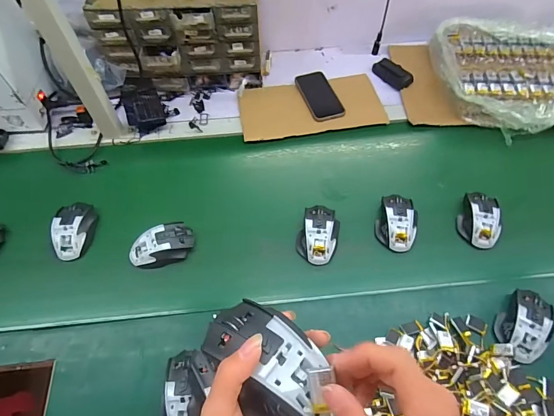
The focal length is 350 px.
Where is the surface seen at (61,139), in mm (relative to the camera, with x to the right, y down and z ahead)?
(-495, -158, 812)

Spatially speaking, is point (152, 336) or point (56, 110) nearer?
point (152, 336)

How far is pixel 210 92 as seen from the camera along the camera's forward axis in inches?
35.42

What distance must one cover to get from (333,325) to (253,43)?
24.06 inches

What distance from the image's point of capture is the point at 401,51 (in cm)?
96.3

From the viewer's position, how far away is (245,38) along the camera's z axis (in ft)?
2.531

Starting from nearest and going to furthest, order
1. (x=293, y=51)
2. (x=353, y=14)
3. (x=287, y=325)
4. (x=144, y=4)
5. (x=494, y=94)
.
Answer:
1. (x=287, y=325)
2. (x=144, y=4)
3. (x=494, y=94)
4. (x=353, y=14)
5. (x=293, y=51)

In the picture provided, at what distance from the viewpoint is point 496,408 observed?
0.508 meters

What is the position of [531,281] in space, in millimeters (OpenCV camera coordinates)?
(513, 147, 713)

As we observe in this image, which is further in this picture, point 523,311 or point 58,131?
point 58,131

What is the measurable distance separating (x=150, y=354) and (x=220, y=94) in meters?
0.617

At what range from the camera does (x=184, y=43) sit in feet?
2.542

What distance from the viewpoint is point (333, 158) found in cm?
78.8

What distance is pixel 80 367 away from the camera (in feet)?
1.871

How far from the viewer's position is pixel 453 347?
540mm

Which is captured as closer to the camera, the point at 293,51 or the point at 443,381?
the point at 443,381

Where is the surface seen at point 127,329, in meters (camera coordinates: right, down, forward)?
(-0.251, 0.205, 0.596)

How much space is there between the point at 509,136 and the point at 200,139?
2.286ft

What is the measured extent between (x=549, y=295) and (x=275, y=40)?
87.3 centimetres

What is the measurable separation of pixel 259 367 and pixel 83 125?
2.593ft

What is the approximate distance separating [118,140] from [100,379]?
0.505 meters

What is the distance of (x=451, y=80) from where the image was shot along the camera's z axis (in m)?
0.825

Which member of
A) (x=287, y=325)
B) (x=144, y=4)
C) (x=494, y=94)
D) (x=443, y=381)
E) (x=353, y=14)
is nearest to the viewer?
(x=287, y=325)
